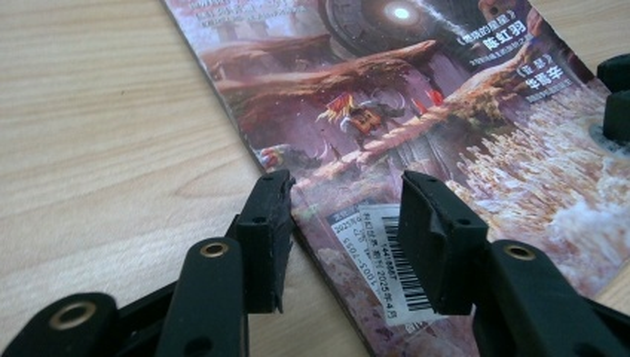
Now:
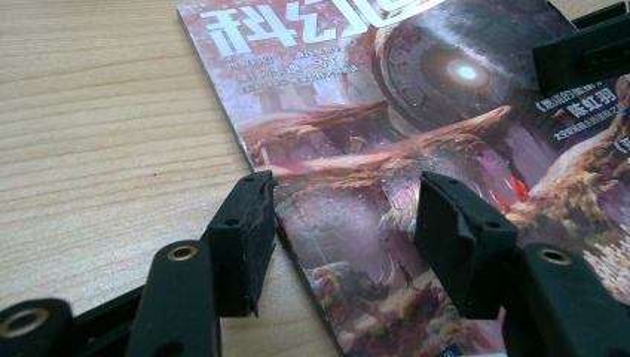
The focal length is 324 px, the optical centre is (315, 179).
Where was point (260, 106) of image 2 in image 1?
[218, 36]
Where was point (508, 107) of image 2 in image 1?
[434, 41]
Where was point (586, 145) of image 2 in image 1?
[494, 69]
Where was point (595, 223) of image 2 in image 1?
[494, 121]
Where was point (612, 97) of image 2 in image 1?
[523, 28]
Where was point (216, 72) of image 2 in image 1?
[178, 10]
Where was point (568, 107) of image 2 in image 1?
[483, 41]
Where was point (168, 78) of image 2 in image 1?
[132, 17]
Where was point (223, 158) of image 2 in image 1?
[185, 79]
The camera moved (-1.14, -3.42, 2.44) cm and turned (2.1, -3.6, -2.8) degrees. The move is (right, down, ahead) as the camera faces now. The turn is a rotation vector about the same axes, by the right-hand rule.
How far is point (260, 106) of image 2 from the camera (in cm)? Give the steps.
Match in image 1: (218, 36)
Lens distortion: small
Corrected for the turn = (218, 36) rotated by (-2.1, 3.6, 2.8) degrees = (248, 48)
Shift in y = 48 − 106 = -58 px
Pixels from centre = 48 − 179 = -131 px
Depth = (focal length × move down − pixels from centre × move ahead) ÷ shift = (324 × (-3.42) − (-131) × 2.44) ÷ (-58) = (-1108.08 − (-319.64)) ÷ (-58) = -788.44 ÷ (-58) = 13.6 cm
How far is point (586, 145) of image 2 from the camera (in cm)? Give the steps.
Match in image 1: (494, 69)
Lens distortion: small
Corrected for the turn = (494, 69) rotated by (-2.1, 3.6, 2.8) degrees = (524, 88)
Shift in x = 524 − 586 = -62 px
Pixels from centre = 524 − 315 = 209 px
Depth = (focal length × move right − pixels from centre × move ahead) ÷ shift = (324 × (-1.14) − 209 × 2.44) ÷ (-62) = (-369.36 − 509.96) ÷ (-62) = -879.32 ÷ (-62) = 14.2 cm
